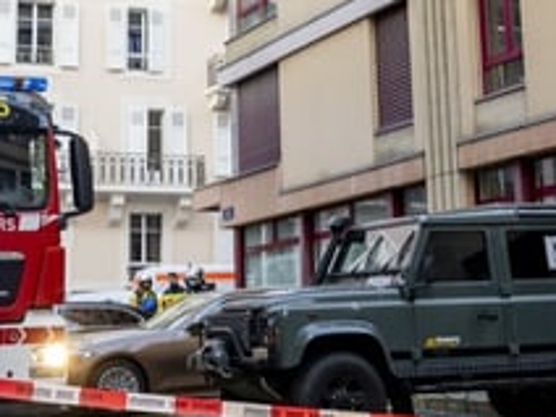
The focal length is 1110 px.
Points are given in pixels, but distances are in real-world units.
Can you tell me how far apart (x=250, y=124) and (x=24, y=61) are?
11.7 metres

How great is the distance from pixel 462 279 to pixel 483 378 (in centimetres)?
95

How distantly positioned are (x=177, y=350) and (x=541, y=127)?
722 centimetres

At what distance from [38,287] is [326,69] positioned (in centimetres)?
1446

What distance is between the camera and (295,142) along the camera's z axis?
79.8ft

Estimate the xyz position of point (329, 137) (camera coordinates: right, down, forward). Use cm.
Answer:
(102, -145, 2314)

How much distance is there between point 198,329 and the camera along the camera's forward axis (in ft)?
45.7

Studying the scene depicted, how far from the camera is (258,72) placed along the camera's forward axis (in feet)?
85.2

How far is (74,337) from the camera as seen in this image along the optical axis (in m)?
13.9

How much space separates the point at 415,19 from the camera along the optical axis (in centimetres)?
2070

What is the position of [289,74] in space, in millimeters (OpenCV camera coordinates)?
(225, -2913, 24582)

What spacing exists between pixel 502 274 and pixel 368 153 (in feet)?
36.6

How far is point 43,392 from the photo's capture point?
26.0 ft

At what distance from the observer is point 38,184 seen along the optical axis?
979 centimetres

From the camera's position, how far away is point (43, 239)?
9.65 m

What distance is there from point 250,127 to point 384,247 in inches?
627

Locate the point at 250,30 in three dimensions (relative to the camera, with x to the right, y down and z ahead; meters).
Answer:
(-0.68, -4.21, 26.54)

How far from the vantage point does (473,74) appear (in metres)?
19.5
